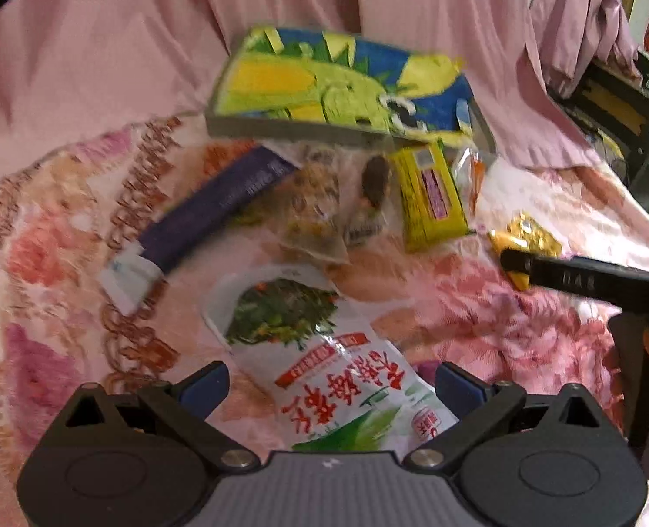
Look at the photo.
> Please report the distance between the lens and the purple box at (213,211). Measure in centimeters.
around 21.2 centimeters
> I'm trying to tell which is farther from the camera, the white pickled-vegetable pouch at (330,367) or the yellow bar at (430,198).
the yellow bar
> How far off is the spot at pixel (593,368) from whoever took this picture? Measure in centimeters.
around 19.9 centimeters
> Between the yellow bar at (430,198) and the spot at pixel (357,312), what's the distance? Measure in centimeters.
around 12.6 centimeters
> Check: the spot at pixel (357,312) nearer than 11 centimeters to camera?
no
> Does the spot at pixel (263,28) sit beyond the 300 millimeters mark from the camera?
yes
